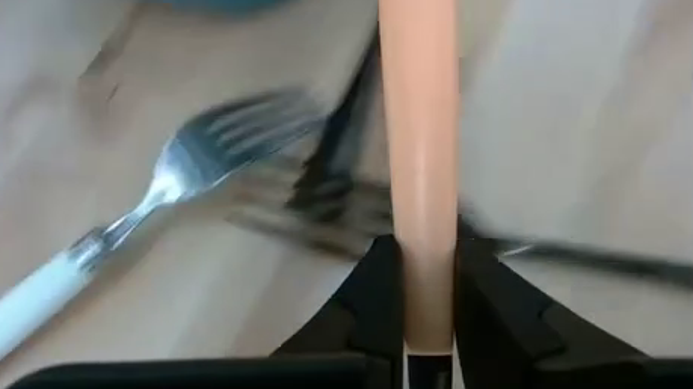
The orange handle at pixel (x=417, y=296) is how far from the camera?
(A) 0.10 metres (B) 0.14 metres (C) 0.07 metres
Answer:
(A) 0.10 metres
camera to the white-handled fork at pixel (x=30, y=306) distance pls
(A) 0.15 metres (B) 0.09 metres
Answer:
(A) 0.15 metres
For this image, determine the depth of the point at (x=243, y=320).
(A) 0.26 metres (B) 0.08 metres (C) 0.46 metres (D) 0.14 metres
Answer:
(D) 0.14 metres
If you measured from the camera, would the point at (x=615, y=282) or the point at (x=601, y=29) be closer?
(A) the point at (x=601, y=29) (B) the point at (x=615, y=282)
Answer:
(B) the point at (x=615, y=282)
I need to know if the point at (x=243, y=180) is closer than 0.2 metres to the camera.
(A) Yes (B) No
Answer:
(A) Yes
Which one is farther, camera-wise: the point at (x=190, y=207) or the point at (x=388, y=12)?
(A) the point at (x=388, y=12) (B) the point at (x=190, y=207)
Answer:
(B) the point at (x=190, y=207)
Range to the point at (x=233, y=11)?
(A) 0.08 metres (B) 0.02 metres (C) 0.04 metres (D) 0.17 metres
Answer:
(D) 0.17 metres
